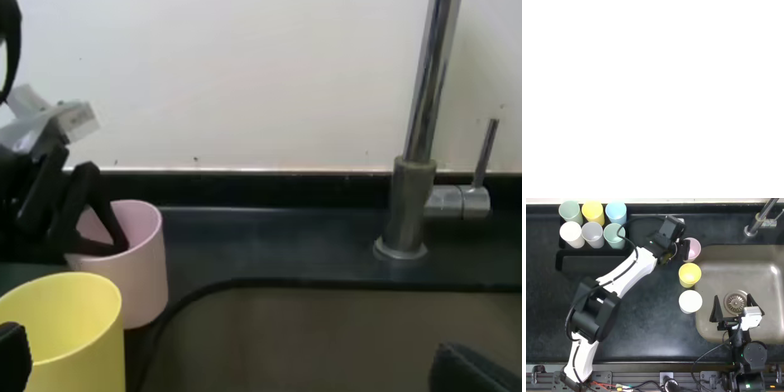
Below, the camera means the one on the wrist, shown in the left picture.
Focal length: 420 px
I'd like to know which is nearer the camera: the pink cup at 132,262 or the surface at 317,308.
the pink cup at 132,262
Could you check which is nearer to the camera, the faucet at 421,129 or the surface at 373,22?
the faucet at 421,129
Guess how far the surface at 184,311 is from the lens.
34.9 cm
Please tell me the depth of the surface at 221,224 as seen from the camera.
47.9 cm
